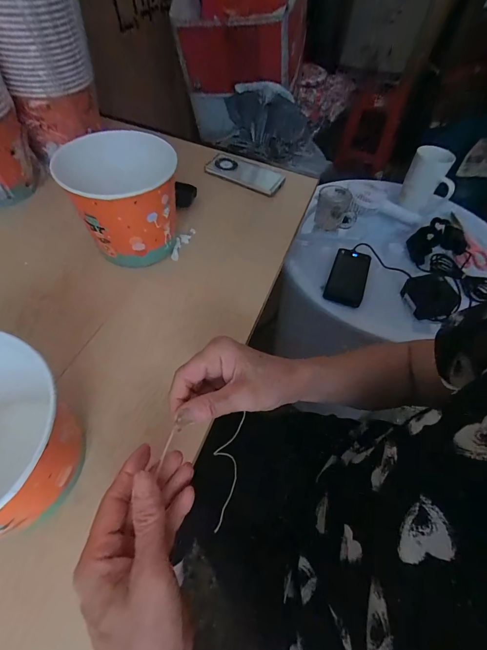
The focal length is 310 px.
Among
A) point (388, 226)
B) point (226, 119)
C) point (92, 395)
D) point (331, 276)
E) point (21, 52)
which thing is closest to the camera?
point (92, 395)

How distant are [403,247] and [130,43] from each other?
1041 mm

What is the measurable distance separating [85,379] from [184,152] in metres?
0.52

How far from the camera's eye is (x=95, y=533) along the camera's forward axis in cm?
22.0

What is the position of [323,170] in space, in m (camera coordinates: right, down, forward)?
(0.330, -0.636, 1.264)

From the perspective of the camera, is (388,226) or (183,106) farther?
(183,106)

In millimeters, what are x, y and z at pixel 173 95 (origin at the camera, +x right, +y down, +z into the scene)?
(-263, -867, 1160)

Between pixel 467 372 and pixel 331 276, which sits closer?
pixel 467 372

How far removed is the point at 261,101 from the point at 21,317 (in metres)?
1.11

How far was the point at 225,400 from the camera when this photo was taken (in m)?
0.27

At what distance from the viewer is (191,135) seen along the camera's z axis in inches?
51.57

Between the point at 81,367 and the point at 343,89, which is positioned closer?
the point at 81,367

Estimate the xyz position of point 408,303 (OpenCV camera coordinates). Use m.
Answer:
(0.340, -0.045, 0.633)

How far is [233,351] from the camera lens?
0.929 feet

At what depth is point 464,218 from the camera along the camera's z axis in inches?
31.37

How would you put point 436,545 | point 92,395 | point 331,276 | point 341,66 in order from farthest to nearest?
point 341,66 → point 331,276 → point 92,395 → point 436,545

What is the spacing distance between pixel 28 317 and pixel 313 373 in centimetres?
37.9

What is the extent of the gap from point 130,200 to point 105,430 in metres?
0.28

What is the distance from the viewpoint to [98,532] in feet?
0.72

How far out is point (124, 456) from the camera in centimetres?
34.1

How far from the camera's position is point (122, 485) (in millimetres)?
246

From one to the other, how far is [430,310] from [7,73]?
2.739ft

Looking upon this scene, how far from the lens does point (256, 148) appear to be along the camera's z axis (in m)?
1.14
